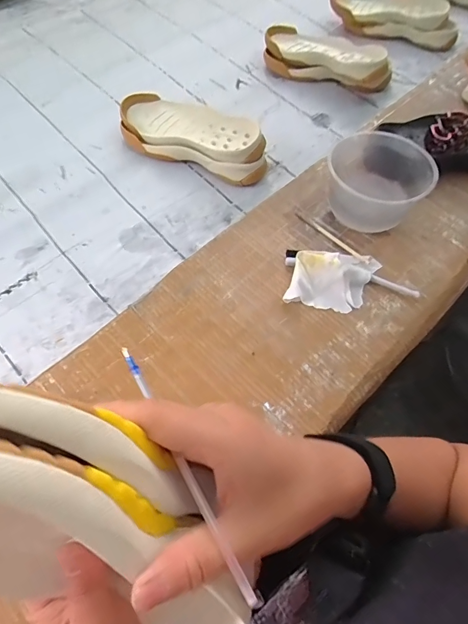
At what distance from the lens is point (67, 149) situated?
66.9 centimetres

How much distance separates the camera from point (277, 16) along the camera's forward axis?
960mm

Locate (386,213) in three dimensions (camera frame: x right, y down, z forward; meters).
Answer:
(0.209, -0.135, 0.547)

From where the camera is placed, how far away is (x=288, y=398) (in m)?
0.431

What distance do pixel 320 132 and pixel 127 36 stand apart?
50.0 centimetres

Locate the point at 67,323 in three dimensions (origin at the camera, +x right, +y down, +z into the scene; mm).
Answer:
(-210, 15, 505)

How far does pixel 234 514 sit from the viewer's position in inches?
6.80

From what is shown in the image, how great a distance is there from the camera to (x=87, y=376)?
433 millimetres

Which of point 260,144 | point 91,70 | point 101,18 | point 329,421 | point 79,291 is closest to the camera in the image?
point 329,421

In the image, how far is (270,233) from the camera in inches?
21.66

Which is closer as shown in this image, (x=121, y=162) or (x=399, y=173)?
(x=399, y=173)

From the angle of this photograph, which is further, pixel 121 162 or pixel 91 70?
pixel 91 70

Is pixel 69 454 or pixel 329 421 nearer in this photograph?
pixel 69 454

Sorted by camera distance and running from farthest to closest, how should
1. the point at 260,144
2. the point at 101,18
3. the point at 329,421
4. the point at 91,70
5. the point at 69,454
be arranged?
the point at 101,18 → the point at 91,70 → the point at 260,144 → the point at 329,421 → the point at 69,454

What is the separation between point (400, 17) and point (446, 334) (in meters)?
0.858

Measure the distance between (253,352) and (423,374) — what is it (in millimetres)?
788

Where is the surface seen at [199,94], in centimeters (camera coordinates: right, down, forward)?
(-6.9, -42.9, 78.8)

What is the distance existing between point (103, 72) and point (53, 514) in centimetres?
89.9

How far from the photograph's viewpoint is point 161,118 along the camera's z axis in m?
0.682

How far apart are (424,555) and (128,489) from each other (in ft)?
0.635

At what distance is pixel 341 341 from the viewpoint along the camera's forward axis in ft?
1.528

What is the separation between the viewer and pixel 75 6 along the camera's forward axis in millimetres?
925

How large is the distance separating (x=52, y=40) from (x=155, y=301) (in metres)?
0.734
